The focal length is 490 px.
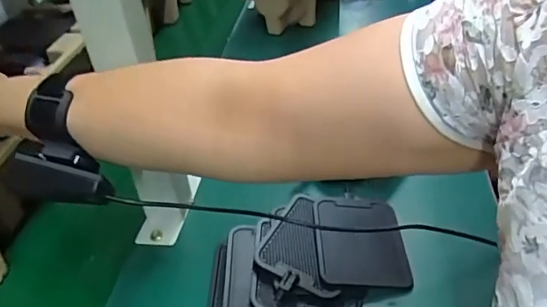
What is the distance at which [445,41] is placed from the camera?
0.743ft

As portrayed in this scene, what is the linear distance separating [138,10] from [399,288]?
0.30 m

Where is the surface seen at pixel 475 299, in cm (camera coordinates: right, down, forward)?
(17.3, 12.6, 41.2)

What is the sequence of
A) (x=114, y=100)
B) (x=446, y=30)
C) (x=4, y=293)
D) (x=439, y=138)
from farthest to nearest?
1. (x=4, y=293)
2. (x=114, y=100)
3. (x=439, y=138)
4. (x=446, y=30)

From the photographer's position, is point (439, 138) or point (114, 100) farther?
point (114, 100)

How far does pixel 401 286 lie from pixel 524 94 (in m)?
0.24

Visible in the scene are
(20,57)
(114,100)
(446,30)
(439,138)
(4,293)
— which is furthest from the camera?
(20,57)

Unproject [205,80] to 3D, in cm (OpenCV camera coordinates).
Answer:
(-4.4, -4.8, 31.9)

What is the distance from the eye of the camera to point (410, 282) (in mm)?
403

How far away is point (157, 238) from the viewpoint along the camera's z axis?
0.47m

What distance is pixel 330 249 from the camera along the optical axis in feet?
1.30

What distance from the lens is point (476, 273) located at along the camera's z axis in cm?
41.2

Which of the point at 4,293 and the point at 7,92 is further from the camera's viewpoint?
the point at 4,293

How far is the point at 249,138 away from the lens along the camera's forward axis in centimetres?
30.0

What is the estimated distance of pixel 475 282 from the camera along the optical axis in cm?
41.2

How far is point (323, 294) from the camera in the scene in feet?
1.29

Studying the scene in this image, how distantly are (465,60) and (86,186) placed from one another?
27.5cm

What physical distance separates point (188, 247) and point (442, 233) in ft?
0.77

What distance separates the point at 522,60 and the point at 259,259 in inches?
10.70

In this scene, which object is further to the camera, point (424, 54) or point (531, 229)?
point (424, 54)

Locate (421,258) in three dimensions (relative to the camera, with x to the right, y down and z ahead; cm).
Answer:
(12.4, 8.8, 40.4)

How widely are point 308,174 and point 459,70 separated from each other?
115 millimetres

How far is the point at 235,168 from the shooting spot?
1.048 feet
